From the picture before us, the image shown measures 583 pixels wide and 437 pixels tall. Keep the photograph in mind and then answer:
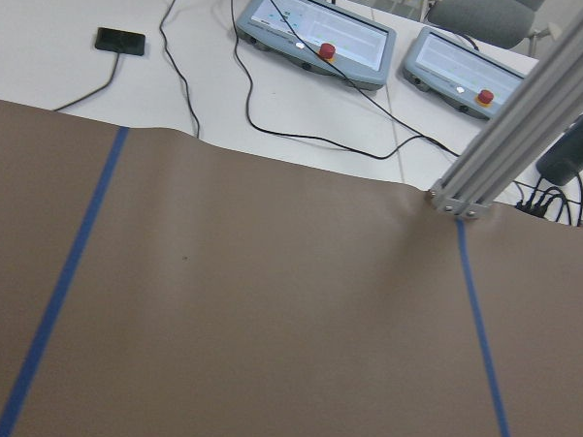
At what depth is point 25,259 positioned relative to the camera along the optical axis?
0.369m

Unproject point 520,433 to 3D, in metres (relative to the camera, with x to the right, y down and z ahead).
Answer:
(0.209, 0.196, 0.402)

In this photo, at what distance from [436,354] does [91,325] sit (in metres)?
0.307

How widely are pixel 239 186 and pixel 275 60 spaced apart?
43.8 cm

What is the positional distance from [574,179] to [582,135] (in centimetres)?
12.4

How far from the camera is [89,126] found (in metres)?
0.470

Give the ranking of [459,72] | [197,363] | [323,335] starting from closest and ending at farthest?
[197,363], [323,335], [459,72]

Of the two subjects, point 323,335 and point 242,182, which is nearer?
point 323,335

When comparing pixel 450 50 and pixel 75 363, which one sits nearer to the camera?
pixel 75 363

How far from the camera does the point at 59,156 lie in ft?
1.438

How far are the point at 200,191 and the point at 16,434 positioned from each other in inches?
9.95

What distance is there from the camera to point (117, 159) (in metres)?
0.455

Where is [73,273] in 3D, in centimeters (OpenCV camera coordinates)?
(-18.0, 4.6, 37.3)

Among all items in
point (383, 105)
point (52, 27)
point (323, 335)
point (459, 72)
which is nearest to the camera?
point (323, 335)

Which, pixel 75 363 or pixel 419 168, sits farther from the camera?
pixel 419 168

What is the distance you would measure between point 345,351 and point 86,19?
2.253ft

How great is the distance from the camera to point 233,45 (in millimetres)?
826

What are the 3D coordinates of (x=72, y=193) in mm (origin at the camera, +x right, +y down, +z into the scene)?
(-202, -23, 418)

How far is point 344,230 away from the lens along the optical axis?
1.592 ft

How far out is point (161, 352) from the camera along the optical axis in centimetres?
35.5

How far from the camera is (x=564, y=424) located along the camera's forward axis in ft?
1.382

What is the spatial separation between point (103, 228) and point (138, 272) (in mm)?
55

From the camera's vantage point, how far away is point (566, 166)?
0.818 meters
